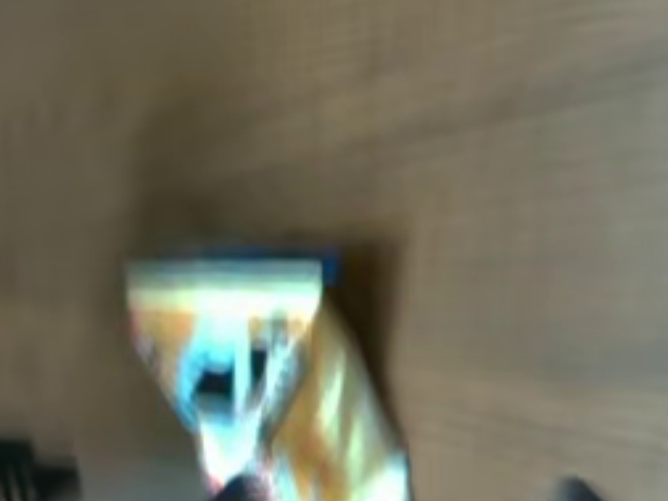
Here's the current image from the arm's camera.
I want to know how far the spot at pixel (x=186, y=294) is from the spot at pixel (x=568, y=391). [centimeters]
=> 15.6 cm
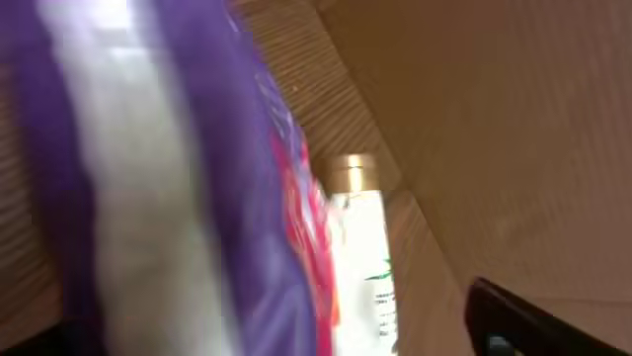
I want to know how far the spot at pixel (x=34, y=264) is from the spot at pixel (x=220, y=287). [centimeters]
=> 7.4 cm
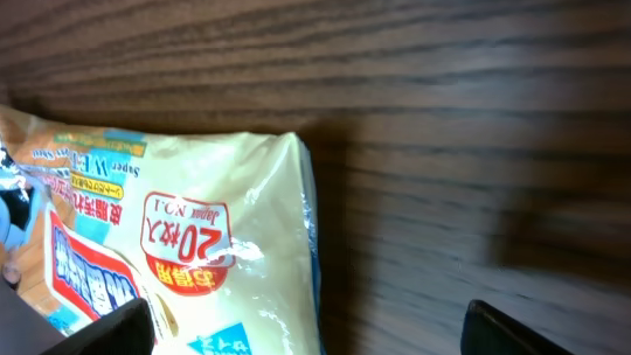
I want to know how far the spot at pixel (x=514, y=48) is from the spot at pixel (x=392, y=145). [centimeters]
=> 3.9 cm
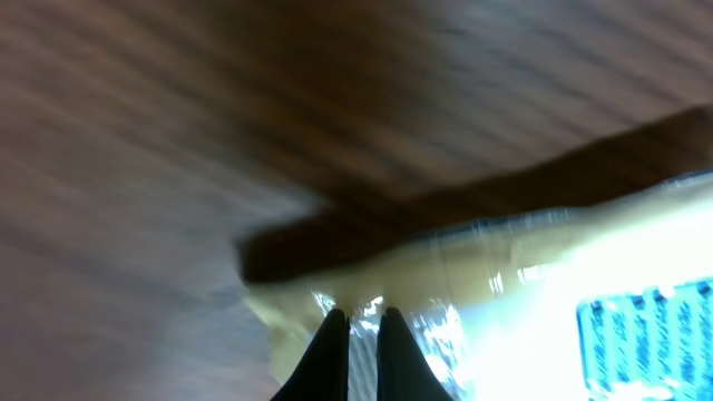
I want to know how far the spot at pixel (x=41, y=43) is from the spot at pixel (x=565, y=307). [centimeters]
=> 15.2 cm
